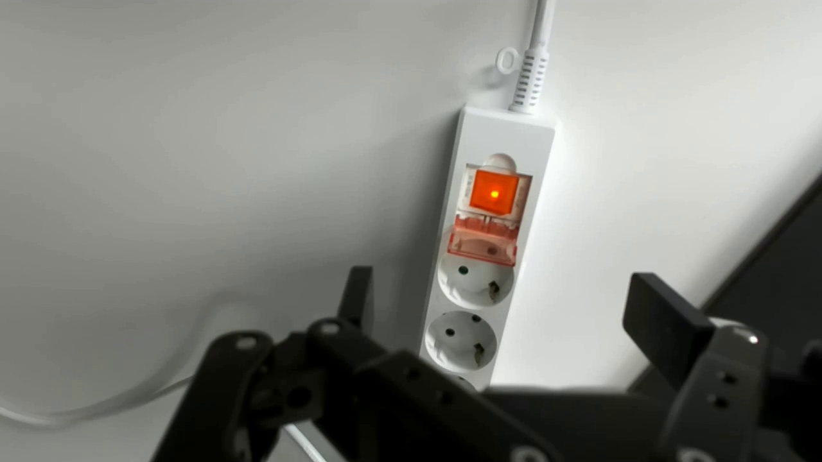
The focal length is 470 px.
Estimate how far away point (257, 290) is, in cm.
32.1
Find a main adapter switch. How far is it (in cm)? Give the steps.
Position in the image: (495, 185)
Edges: (472, 188), (515, 197)
Size in pixels = √((515 − 472)² + (197 − 188)²) = 44 px
Physical size ≈ 2.2 cm
Depth = focal length × physical size ÷ size in pixels = 470 × 2.2 ÷ 44 = 23.5 cm
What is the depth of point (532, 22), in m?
0.235
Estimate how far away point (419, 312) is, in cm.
30.5
